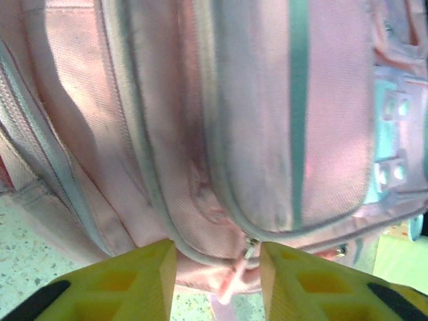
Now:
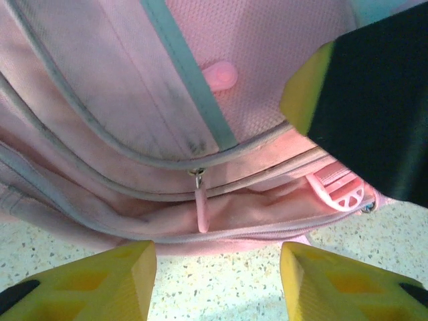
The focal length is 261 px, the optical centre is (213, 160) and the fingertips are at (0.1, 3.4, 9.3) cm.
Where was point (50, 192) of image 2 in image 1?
[75, 197]
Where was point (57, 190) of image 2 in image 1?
[84, 200]
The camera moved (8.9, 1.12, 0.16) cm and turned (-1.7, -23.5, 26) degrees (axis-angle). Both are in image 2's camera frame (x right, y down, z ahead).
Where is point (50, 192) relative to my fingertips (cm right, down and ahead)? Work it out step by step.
Match in image 1: (75, 197)
Lens distortion: small
With the camera's turn undone = (75, 197) rotated by (1.7, 23.5, -26) degrees = (215, 214)
Shift in x = 215 - 50 = 165 px
Pixels from centre = 215 - 213 = 2 px
Depth = (focal length * move right - pixels from centre * move ahead) / shift = (261 * 8.9 - 2 * 0.16) / 165 = (2322.9 - 0.32) / 165 = 2322.58 / 165 = 14.1 cm
Right of the camera = (x - centre x) * depth / focal length = (50 - 213) * 14.1 / 261 = -8.8 cm
Down from the camera = (y - centre y) * depth / focal length = (192 - 160) * 14.1 / 261 = 1.7 cm
From the fingertips = (right, down, depth) - fingertips = (-8.8, 1.7, 14.1) - (0.1, 3.4, 9.3) = (-8.9, -1.7, 4.8) cm
Would closing now pinch that exact spot? no
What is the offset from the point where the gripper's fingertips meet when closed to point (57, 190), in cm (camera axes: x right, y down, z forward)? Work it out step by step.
Match in image 1: (84, 200)
Lens distortion: small
With the camera's turn undone = (84, 200) rotated by (1.7, 23.5, -26) degrees = (222, 214)
Shift in x = 222 - 57 = 165 px
Pixels from centre = 222 - 213 = 9 px
Depth = (focal length * move right - pixels from centre * move ahead) / shift = (261 * 8.9 - 9 * 0.16) / 165 = (2322.9 - 1.44) / 165 = 2321.46 / 165 = 14.1 cm
Right of the camera: about -8.6 cm
Down from the camera: about 1.6 cm
From the fingertips = (right, down, depth) - fingertips = (-8.6, 1.6, 14.1) - (0.1, 3.4, 9.3) = (-8.7, -1.8, 4.8) cm
Would closing now pinch that exact spot? no
